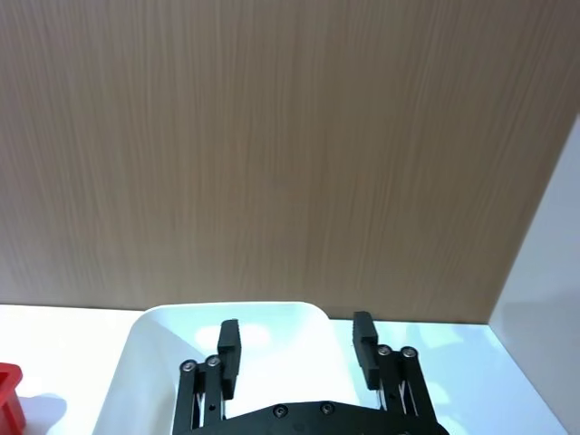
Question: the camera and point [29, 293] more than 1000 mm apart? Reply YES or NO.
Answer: NO

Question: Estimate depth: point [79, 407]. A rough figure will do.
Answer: Approximately 38 cm.

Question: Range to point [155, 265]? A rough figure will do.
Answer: It's roughly 49 cm from the lens.

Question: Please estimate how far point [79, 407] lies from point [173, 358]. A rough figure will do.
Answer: 11 cm or so.

